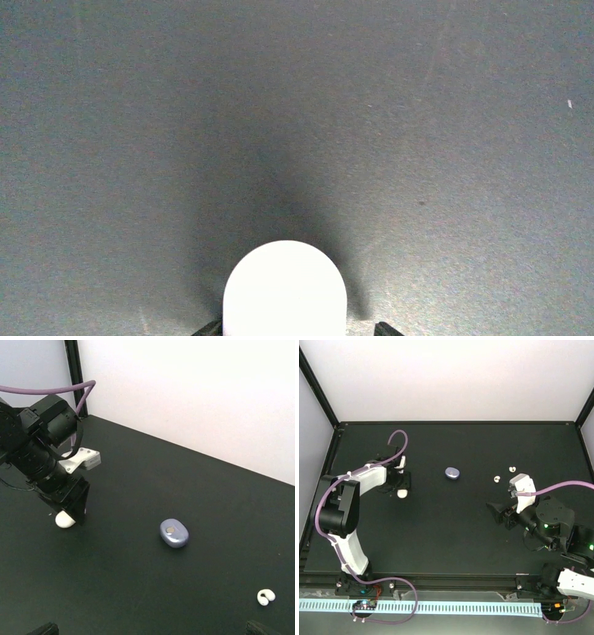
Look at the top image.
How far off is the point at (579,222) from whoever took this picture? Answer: 12.1 cm.
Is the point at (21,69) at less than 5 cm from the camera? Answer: No.
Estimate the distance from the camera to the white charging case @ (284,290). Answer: 8.9 cm.
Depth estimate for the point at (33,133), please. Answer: 9.8 cm.
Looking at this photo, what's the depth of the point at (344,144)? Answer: 10.8 cm.
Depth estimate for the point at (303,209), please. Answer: 10.9 cm.
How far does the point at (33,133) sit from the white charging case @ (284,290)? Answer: 9.5 cm.
